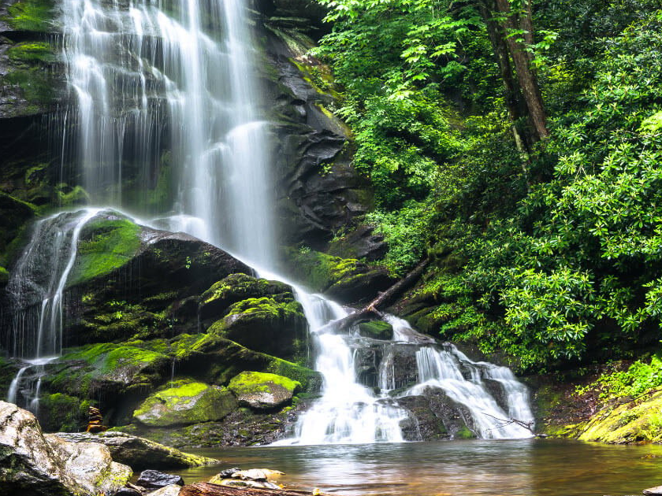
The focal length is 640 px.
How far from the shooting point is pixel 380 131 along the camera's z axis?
2492cm

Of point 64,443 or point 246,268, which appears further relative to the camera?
point 246,268

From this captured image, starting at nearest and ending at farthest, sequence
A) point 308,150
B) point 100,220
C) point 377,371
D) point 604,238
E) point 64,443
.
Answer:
1. point 64,443
2. point 604,238
3. point 377,371
4. point 100,220
5. point 308,150

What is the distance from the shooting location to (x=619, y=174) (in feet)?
46.5

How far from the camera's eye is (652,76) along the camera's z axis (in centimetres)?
1511

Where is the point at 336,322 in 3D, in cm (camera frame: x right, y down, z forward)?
(20, 225, 1940)

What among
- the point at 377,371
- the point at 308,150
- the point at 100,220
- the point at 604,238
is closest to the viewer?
the point at 604,238

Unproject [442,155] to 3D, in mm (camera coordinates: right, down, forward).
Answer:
(4370, -3604, 24907)

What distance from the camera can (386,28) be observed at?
24.1 meters

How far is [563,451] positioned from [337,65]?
21.2 meters

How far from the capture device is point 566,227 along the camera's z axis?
1489 centimetres

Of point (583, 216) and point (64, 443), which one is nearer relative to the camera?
point (64, 443)

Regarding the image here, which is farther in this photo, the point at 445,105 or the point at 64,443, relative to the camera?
the point at 445,105

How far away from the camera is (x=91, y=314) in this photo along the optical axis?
18553 mm

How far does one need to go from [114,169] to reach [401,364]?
528 inches

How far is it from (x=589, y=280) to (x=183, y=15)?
2114 centimetres

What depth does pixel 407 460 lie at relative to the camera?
1048 centimetres

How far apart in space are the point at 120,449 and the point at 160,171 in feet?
53.8

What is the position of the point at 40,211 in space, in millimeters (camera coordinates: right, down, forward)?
(-9584, -1206, 21943)

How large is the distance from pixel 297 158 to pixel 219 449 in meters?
14.6

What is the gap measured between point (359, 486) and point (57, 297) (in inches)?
535

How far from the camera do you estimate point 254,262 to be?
78.8ft

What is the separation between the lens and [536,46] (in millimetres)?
15682
